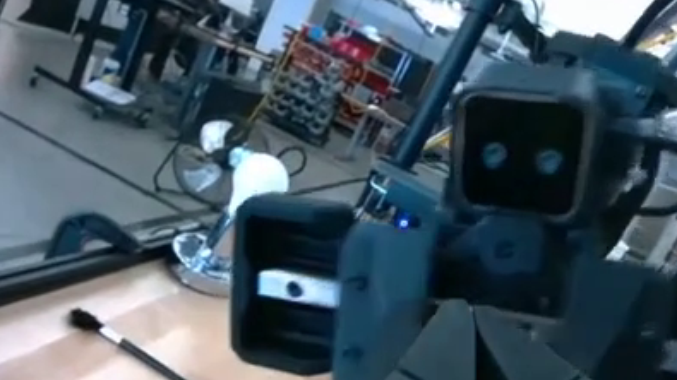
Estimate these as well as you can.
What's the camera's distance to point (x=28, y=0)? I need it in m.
Estimated at 4.681 meters.
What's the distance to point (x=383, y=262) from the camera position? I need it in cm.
Estimated at 16.7 centimeters.
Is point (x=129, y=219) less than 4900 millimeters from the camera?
yep
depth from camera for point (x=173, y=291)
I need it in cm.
58.8 centimeters from the camera.
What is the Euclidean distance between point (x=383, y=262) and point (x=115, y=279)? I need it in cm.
Close to 46.3 centimeters.
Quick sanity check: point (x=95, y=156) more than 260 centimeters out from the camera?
yep
